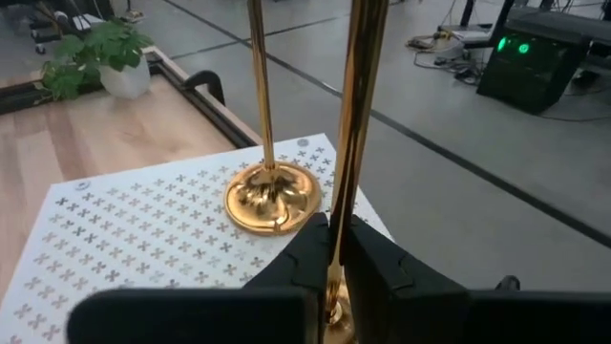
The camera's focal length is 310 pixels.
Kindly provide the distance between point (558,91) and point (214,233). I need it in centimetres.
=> 261
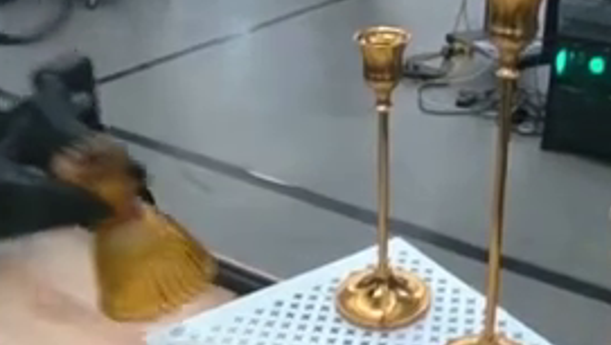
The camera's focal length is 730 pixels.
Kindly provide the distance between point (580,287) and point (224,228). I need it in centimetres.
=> 113
